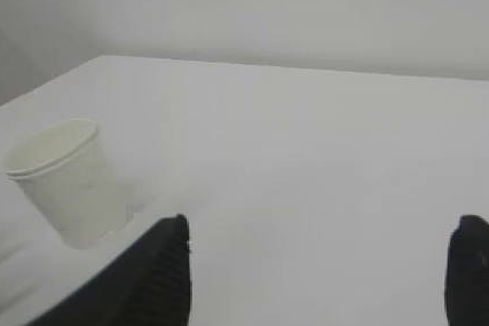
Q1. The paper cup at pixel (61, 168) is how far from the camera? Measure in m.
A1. 0.403 m.

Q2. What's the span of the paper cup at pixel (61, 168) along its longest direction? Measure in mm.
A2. 96 mm.

